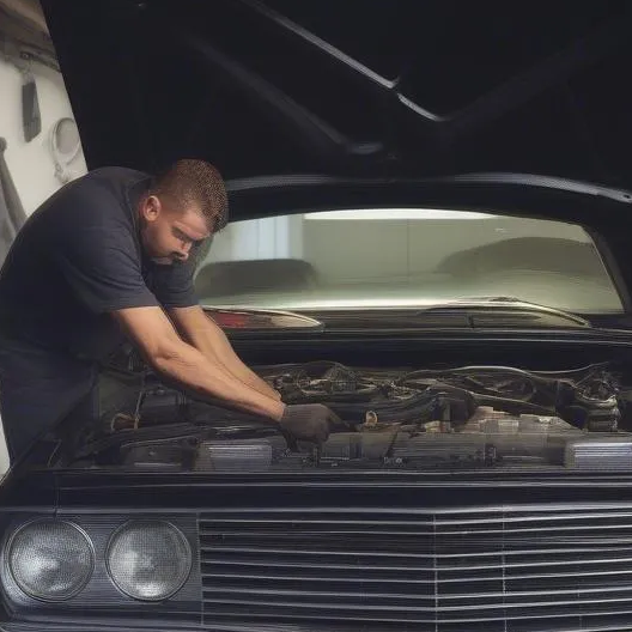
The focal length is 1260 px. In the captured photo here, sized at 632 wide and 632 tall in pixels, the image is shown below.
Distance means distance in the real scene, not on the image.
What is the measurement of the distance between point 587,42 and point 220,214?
0.95m

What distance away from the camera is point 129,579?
7.14 ft

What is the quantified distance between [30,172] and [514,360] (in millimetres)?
4256

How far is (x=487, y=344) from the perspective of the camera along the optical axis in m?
3.01

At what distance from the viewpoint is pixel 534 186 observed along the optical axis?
10.4ft

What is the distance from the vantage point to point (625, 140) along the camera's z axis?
9.97 ft

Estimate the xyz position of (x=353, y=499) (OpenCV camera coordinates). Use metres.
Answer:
(0.06, 0.30, 2.08)

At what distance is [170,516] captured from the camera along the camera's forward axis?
2151 millimetres

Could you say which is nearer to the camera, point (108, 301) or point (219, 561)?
point (219, 561)

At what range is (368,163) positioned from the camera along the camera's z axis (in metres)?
3.11

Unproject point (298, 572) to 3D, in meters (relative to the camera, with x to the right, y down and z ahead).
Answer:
(-0.03, 0.43, 2.10)

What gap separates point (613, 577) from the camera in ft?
6.79

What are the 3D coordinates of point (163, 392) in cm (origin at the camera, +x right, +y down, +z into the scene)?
(-36, 18, 303)

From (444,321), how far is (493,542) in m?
1.20

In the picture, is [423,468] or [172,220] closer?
[423,468]

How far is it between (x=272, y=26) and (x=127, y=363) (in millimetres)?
923

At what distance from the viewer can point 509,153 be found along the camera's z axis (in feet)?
10.2

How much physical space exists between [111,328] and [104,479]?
41.0 inches

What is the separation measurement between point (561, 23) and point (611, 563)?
4.23 ft

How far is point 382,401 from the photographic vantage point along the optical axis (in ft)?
9.09

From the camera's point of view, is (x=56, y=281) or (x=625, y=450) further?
(x=56, y=281)
